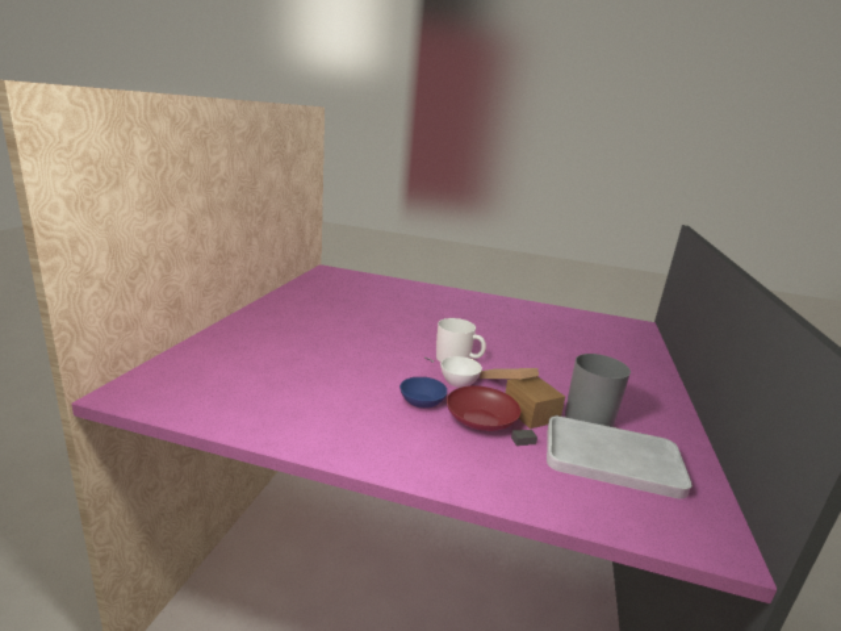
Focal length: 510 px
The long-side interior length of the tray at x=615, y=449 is 23.5cm.
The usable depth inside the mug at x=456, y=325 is 8.6cm.
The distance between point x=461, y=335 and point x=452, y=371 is 8.9cm.
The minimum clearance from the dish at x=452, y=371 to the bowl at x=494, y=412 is 3.8cm.
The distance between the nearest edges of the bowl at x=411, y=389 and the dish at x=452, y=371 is 4.0cm.
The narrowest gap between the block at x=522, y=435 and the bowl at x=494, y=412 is 1.0cm.
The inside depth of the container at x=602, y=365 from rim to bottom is 12.2cm.
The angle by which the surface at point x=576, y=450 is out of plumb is 90 deg.
